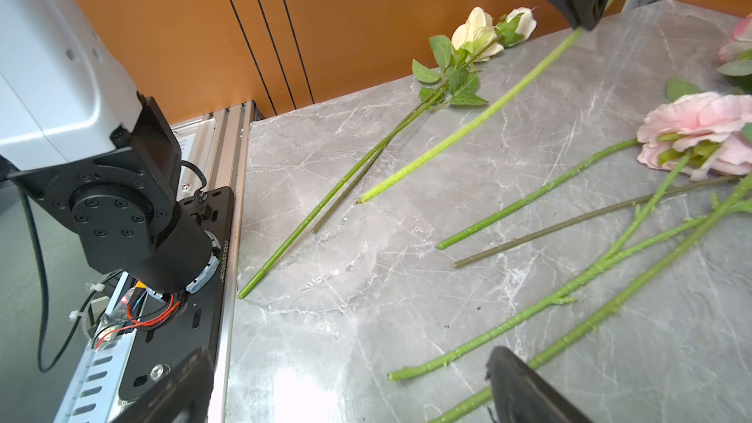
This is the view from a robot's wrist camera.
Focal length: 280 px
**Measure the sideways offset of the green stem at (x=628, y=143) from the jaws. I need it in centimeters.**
right 27.3

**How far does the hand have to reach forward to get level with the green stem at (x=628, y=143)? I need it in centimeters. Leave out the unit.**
20.0

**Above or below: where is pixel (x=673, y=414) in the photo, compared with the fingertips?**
below

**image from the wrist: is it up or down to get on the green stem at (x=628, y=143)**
up

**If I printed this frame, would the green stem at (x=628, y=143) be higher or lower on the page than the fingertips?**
higher

